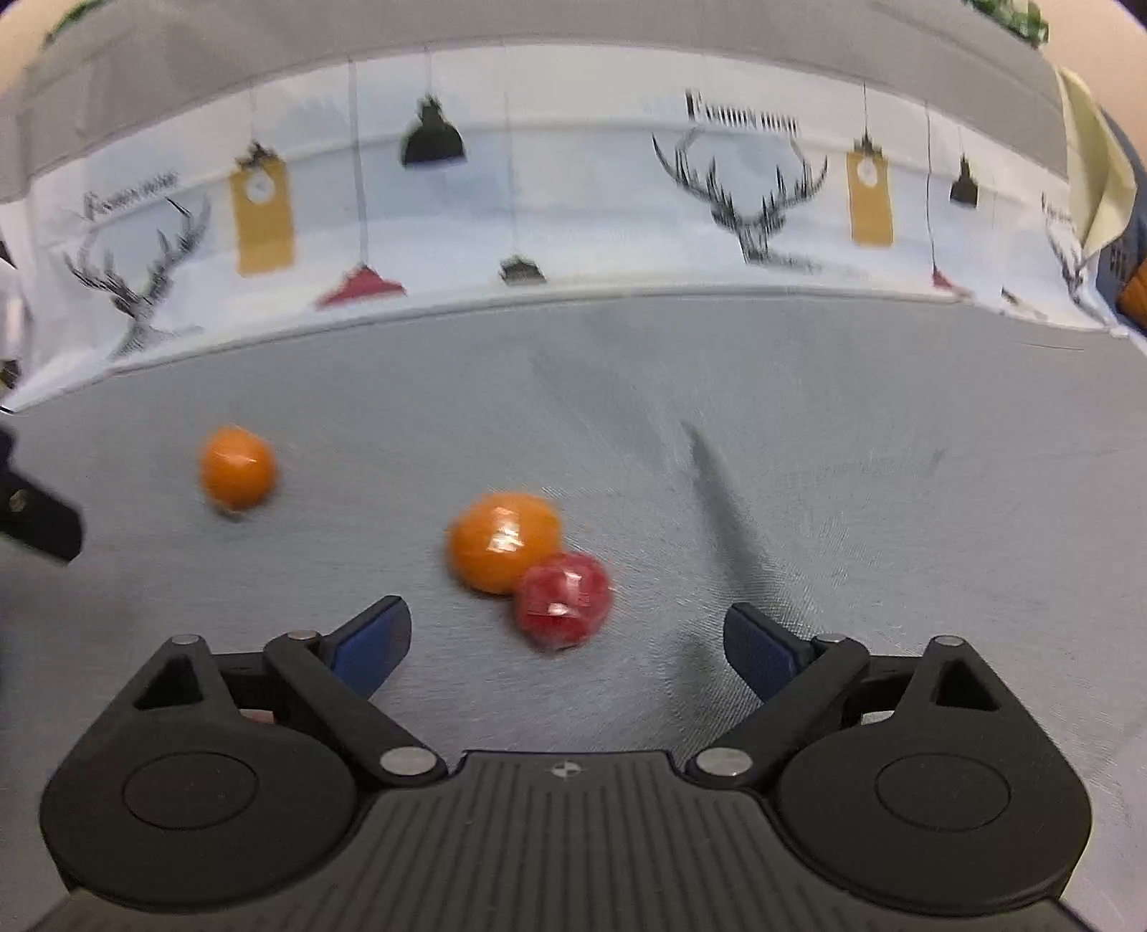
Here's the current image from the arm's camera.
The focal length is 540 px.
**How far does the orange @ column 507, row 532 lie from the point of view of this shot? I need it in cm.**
Roughly 17.6 centimetres.

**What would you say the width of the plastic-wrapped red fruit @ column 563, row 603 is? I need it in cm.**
Roughly 3.2 centimetres.

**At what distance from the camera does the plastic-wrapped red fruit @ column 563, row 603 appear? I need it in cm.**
Roughly 15.7 centimetres.

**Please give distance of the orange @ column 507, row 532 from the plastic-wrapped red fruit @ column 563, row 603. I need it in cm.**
Roughly 3.3 centimetres.

